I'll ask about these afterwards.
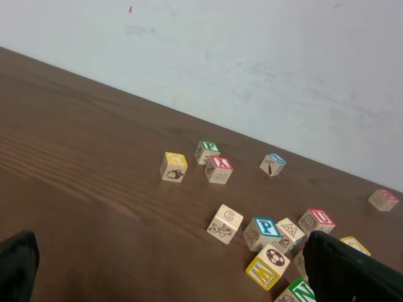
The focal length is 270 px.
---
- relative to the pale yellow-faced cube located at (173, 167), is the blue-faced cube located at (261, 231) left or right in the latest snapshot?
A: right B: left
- A
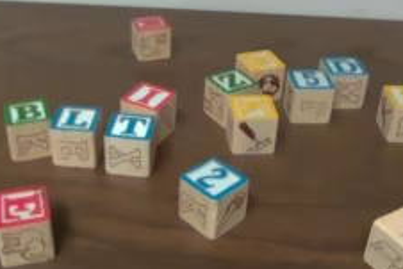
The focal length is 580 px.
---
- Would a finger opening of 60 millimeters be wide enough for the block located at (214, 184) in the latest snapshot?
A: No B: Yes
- B
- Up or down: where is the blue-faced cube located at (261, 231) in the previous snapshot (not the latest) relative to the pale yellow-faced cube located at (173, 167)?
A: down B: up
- A
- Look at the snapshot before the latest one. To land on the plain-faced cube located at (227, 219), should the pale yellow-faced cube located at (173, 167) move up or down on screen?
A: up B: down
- B
